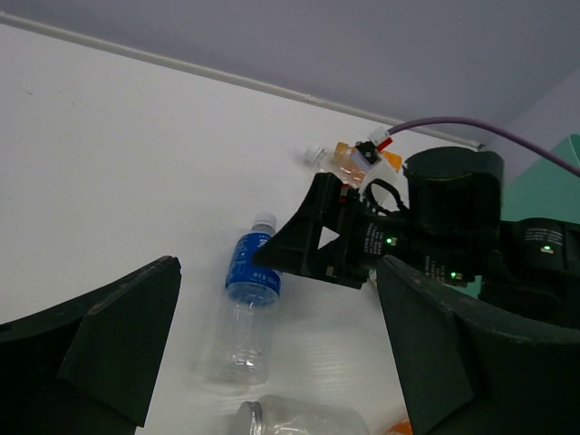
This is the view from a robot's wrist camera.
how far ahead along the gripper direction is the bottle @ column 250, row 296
~109 millimeters
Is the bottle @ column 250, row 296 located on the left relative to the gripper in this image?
yes
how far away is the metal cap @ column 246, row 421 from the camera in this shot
~329 millimeters
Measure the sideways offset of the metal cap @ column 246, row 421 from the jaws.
left: 37 millimeters
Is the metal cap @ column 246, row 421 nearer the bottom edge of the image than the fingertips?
yes
